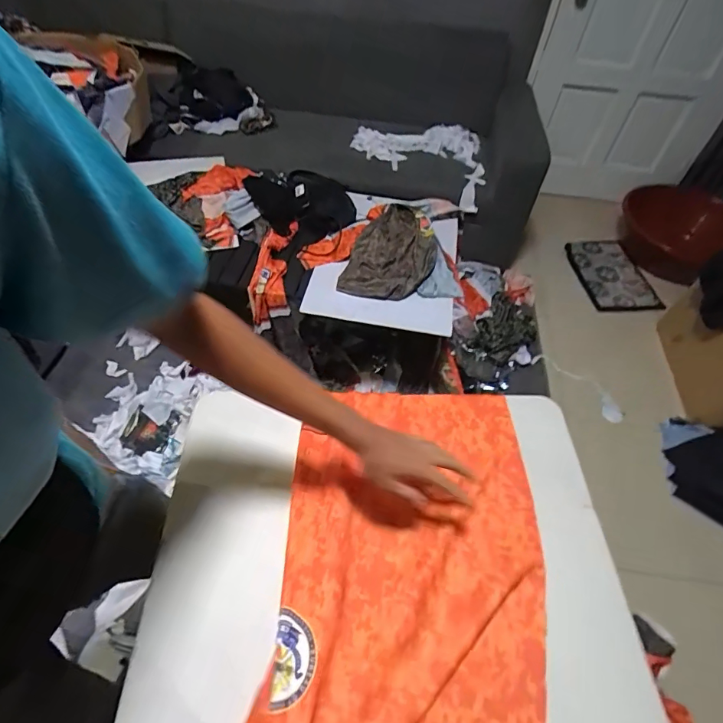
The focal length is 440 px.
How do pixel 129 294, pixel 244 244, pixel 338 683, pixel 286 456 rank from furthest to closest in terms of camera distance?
pixel 244 244, pixel 286 456, pixel 338 683, pixel 129 294

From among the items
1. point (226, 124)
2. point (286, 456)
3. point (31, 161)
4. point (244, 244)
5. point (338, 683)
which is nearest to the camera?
point (31, 161)

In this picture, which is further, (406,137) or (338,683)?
(406,137)

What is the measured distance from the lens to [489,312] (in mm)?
1705

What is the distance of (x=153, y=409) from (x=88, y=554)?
0.888 meters

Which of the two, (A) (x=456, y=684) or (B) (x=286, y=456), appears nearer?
(A) (x=456, y=684)

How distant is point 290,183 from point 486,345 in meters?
0.933

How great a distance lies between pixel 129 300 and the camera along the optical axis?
0.304 meters

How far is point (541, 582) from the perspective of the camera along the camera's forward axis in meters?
0.558

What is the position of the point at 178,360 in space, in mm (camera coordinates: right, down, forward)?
(-680, -4, 1628)

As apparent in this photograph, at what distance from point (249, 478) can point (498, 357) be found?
4.072 feet

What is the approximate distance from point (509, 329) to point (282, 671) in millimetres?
1465

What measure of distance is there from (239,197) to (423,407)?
1061 millimetres

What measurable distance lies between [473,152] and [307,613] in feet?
6.504

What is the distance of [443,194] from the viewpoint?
6.017 ft

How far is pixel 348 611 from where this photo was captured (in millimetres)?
514

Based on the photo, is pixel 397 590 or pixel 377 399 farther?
pixel 377 399

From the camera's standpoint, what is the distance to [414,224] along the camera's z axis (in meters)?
1.335

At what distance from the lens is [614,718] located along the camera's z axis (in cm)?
53.7

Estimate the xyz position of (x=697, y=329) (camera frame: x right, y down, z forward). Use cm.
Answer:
(128.3, -12.1, 167.1)

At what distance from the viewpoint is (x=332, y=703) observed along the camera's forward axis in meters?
0.451

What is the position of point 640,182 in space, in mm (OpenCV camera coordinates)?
(1476, -946, 2313)

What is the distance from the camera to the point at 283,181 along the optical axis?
1566 mm
